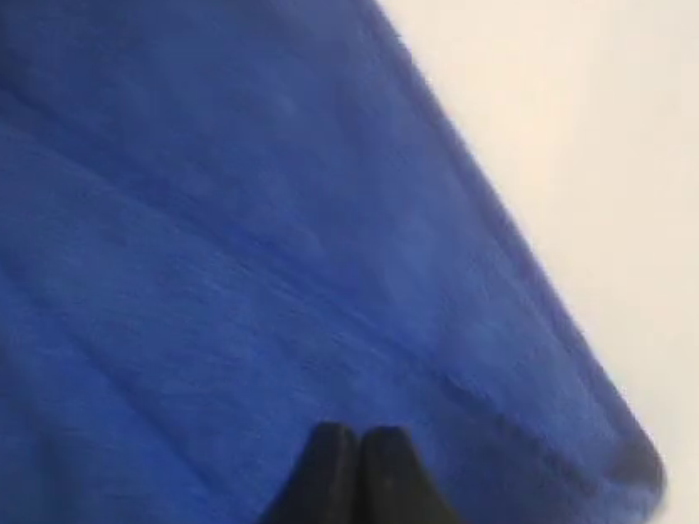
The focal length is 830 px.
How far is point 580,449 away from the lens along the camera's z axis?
200mm

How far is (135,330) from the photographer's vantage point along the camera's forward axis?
0.623 feet

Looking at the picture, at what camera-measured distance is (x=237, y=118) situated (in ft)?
0.592

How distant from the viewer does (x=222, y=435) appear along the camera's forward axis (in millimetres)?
194

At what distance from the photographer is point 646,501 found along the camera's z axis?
0.205 metres

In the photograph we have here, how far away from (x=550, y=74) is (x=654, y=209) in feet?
0.131

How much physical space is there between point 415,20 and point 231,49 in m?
0.040

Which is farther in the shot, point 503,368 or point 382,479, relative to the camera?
point 503,368

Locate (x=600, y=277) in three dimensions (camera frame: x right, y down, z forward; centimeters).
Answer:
(5.8, 0.4, 19.3)

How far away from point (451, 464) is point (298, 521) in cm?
11.6

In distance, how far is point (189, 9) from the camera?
17.4 centimetres

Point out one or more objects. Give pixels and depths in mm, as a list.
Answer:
- blue towel (125, 239): 187 mm

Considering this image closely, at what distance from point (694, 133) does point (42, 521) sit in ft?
0.570

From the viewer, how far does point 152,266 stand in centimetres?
18.9

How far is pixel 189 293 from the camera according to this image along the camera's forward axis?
0.622 ft

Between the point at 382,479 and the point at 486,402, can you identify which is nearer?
the point at 382,479

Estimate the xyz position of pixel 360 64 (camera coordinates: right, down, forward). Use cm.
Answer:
(0.2, -4.2, 17.8)
